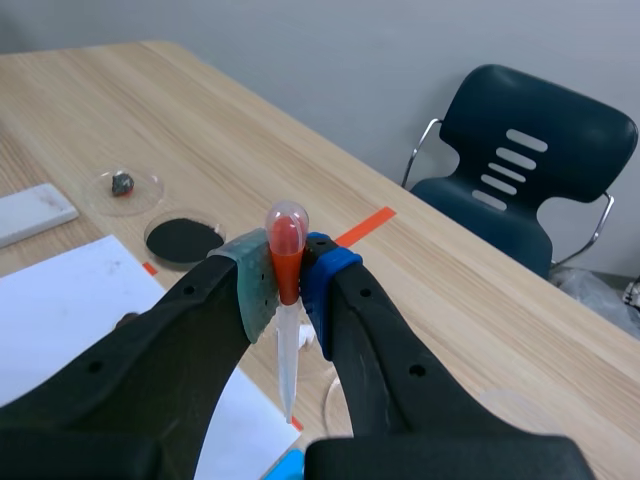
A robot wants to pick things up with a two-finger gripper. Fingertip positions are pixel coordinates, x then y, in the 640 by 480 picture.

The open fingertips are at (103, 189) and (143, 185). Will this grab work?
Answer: Yes

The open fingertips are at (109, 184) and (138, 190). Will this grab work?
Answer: Yes

